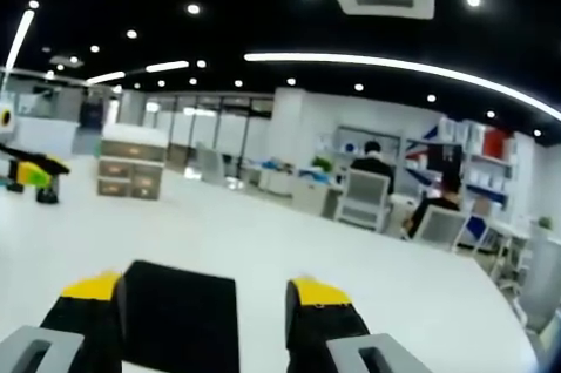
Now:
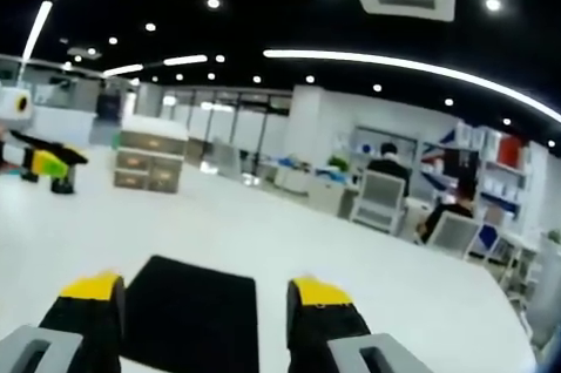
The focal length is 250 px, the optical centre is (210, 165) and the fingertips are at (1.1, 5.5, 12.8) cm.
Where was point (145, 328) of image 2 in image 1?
[140, 329]
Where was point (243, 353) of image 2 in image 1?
[226, 350]
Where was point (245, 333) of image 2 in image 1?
[227, 331]
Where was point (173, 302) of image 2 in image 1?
[156, 303]
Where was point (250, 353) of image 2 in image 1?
[232, 350]
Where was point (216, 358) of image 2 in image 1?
[199, 355]
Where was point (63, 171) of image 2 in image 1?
[47, 181]
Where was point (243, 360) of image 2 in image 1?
[226, 357]
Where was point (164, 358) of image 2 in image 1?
[154, 357]
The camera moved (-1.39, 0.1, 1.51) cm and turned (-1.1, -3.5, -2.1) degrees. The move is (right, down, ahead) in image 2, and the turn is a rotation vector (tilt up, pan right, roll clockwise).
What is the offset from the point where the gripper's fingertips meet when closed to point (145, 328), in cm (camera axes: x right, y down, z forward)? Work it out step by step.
Match in image 1: (140, 329)
Lens distortion: too large to triangulate
Depth by eye ≈ 26.5 cm
Right of the camera ≈ -8.4 cm
Down from the camera ≈ 21.2 cm
Offset = (right, down, depth) - fingertips = (-8.4, 21.2, 26.5) - (1.1, 5.5, 12.8) = (-9.5, 15.7, 13.7) cm
Between the fingers? no
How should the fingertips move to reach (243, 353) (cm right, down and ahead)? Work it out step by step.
Match in image 1: (226, 350)
Lens distortion: too large to triangulate
Depth by eye ≈ 24.8 cm
Right of the camera ≈ 4.2 cm
Down from the camera ≈ 24.0 cm
Offset = (right, down, depth) - fingertips = (4.2, 24.0, 24.8) - (1.1, 5.5, 12.8) = (3.1, 18.5, 12.0) cm
Between the fingers? no
